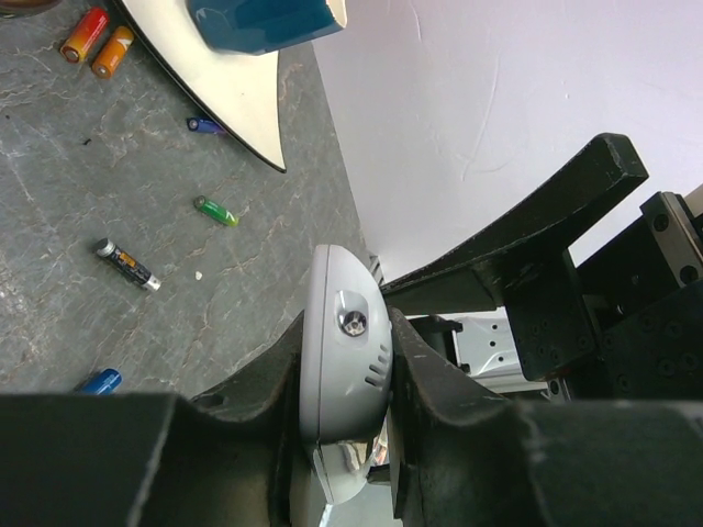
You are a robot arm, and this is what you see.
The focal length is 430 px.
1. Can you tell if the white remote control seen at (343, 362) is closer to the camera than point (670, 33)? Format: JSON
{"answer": true}
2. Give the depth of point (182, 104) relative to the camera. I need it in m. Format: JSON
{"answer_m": 0.33}
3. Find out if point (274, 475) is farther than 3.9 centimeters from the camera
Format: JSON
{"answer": true}
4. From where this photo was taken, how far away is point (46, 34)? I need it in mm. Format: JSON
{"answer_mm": 224}
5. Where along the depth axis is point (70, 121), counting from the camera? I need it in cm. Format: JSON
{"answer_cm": 23}
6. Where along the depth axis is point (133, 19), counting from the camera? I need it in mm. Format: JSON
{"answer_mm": 254}
